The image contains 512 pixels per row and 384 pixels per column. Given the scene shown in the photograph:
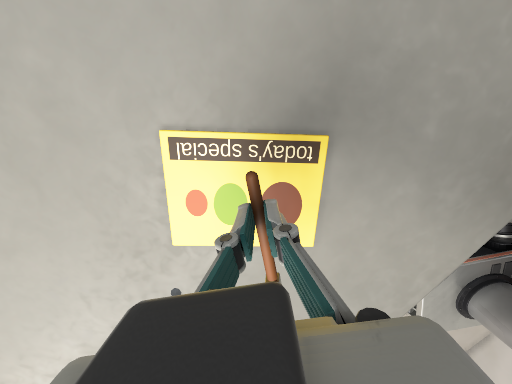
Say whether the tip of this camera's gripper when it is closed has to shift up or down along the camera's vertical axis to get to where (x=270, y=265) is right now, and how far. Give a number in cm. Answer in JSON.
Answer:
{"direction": "down", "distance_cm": 5.1}

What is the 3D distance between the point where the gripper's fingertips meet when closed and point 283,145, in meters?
0.158

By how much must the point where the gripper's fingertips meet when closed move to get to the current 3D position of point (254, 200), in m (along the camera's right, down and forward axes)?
(-0.004, -0.018, 0.000)

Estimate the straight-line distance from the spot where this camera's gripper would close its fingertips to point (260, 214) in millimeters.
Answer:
6

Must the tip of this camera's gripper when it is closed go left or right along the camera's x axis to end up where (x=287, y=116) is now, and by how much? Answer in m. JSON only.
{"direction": "right", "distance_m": 0.045}

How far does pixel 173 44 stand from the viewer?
25.0 cm

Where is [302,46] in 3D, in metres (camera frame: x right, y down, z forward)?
(0.064, -0.200, 0.255)

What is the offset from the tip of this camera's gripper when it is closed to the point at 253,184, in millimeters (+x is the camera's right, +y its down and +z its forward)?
(-5, -32, -4)

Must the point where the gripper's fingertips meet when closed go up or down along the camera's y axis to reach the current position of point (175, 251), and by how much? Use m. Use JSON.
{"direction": "down", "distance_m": 0.085}

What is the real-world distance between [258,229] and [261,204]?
0.026 meters

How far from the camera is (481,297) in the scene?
0.596 metres

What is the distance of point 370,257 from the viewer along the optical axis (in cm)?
36.3

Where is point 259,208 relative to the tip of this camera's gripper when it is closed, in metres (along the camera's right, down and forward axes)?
(0.000, -0.010, 0.003)

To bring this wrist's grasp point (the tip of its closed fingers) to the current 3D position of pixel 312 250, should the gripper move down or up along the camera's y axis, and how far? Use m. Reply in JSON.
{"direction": "down", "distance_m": 0.086}

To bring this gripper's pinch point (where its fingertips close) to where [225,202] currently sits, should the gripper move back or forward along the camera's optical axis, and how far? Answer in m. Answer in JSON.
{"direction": "forward", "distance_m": 0.142}

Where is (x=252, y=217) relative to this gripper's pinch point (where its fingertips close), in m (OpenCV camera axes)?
(-0.006, -0.002, 0.004)

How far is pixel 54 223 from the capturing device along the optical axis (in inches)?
12.64

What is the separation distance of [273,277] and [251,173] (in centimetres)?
11.4

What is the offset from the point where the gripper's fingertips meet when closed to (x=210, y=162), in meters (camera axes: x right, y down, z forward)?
(-0.075, -0.072, 0.121)
